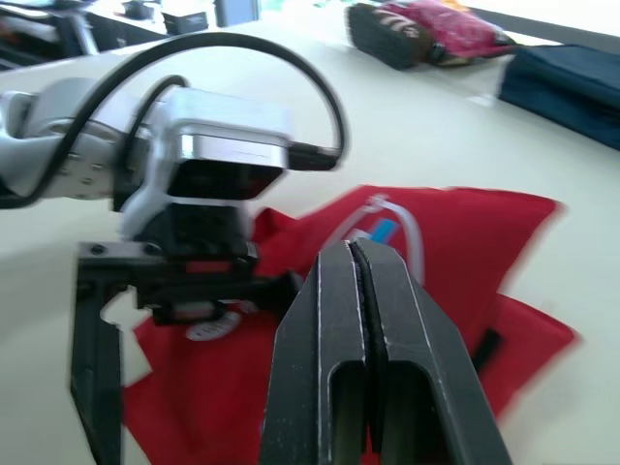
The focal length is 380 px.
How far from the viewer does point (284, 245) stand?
0.23m

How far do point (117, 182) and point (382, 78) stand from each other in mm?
415

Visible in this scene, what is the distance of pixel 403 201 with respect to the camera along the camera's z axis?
0.19 m

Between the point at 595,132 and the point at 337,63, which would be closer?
the point at 595,132

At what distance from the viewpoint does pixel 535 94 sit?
0.44 metres

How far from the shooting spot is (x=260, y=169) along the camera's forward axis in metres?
0.15

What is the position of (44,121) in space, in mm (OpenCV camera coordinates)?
(-146, -61, 204)

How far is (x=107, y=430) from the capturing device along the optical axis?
12.5 centimetres

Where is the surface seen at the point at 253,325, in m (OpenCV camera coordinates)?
(-0.032, 0.050, 0.206)

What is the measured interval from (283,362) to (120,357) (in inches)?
4.40

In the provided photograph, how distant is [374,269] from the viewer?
7.4 centimetres

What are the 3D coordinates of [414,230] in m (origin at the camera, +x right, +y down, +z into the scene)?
(0.048, -0.002, 0.179)

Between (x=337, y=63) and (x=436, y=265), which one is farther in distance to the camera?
(x=337, y=63)

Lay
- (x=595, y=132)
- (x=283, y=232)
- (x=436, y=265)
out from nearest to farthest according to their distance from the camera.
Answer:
(x=436, y=265), (x=283, y=232), (x=595, y=132)

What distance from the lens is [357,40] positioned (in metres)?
0.58

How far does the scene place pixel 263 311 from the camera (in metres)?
0.21

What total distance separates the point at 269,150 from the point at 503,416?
0.17m

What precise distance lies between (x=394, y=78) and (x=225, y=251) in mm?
436

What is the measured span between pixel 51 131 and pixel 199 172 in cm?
11.5

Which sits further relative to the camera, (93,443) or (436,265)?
(436,265)

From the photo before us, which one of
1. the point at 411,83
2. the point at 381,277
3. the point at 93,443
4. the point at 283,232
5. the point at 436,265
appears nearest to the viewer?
the point at 381,277

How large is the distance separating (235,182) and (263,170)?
1.7cm

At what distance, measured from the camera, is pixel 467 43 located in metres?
0.51
